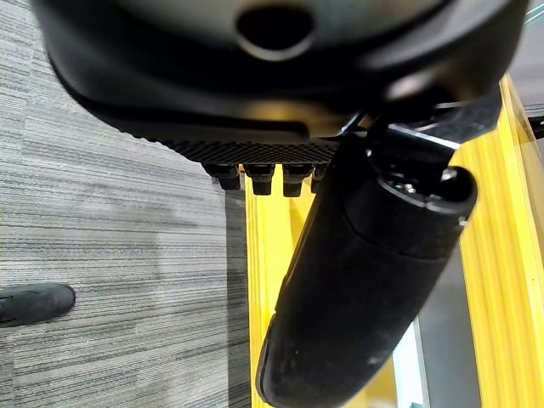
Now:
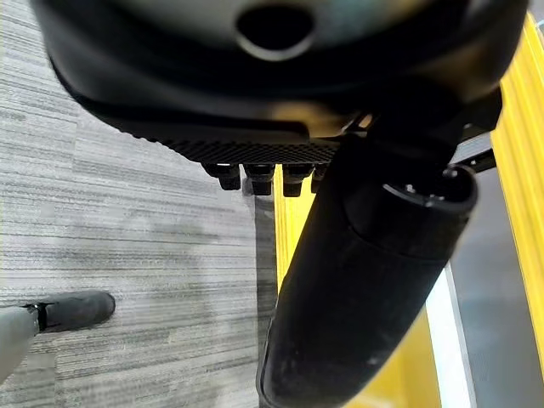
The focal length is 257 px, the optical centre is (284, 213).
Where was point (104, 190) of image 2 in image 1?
[59, 175]
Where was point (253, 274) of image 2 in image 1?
[224, 263]
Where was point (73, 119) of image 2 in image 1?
[22, 95]
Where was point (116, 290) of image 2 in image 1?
[75, 282]
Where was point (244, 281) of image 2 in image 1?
[214, 270]
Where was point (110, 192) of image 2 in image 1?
[65, 177]
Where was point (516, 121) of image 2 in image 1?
hidden
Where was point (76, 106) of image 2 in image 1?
[24, 81]
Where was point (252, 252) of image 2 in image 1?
[222, 241]
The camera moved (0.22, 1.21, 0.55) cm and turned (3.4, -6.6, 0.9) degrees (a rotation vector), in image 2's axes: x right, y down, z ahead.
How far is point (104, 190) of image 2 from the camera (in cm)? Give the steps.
Match in image 1: (59, 175)
Lens distortion: small
Corrected for the turn = (59, 175) rotated by (-3.4, 6.6, -0.9) degrees = (107, 196)
Parallax in y = 196 - 190 = 6 px, too small to triangulate
Depth by eye ~ 55.4 cm
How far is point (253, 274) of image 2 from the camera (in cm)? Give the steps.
Match in image 1: (224, 263)
Lens distortion: small
Corrected for the turn = (224, 263) rotated by (-3.4, 6.6, -0.9) degrees = (255, 279)
Parallax in y = 279 - 274 = 5 px, too small to triangulate
Depth by eye ~ 67.7 cm
